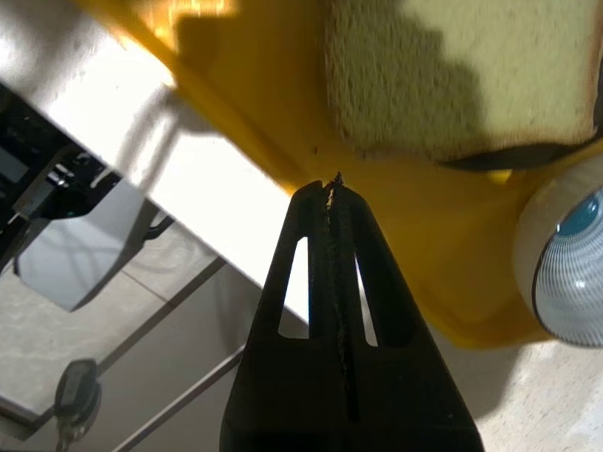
<question>Give me the depth of the spot at pixel 381,73. Answer in a sentence.</question>
<answer>It's about 8.3 inches away.</answer>
<question>Compare the yellow tray seen at 263,96 with the spot at pixel 38,235: which one is closer to the camera? Tell me briefly.</question>
<answer>The yellow tray seen at 263,96, I think.</answer>
<question>How far is the bread seen at 462,53 from me, looking through this camera? Tell me briefly.</question>
<answer>Maybe 8.5 inches.</answer>
<question>I need to know which of the spot at pixel 243,255 and the spot at pixel 29,35 is farther from the camera. Answer in a sentence.</question>
<answer>The spot at pixel 243,255 is farther.</answer>
<question>Which is further into the scene, the spot at pixel 24,433 or the spot at pixel 488,309? Answer in a sentence.</question>
<answer>I'd go with the spot at pixel 24,433.</answer>
<question>distance camera the spot at pixel 595,315
Tell me briefly.</question>
<answer>11.1 inches, roughly.</answer>
<question>Please compute the straight-line distance between the bread seen at 462,53 and the yellow tray seen at 263,96. Tell me briefly.</question>
<answer>Approximately 3.7 inches.</answer>
